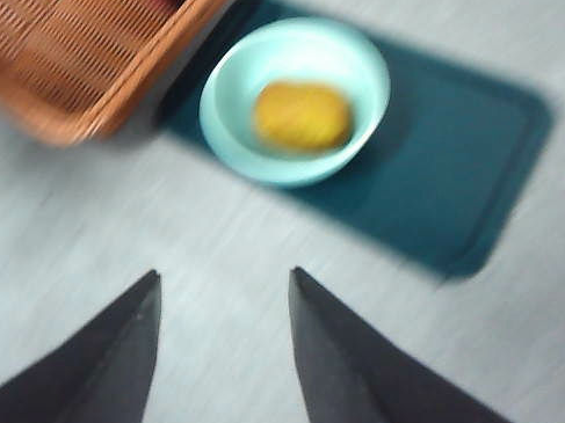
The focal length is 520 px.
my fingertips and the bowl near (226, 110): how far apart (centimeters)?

26.7 centimetres

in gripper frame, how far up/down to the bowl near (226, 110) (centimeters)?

3.2 centimetres down

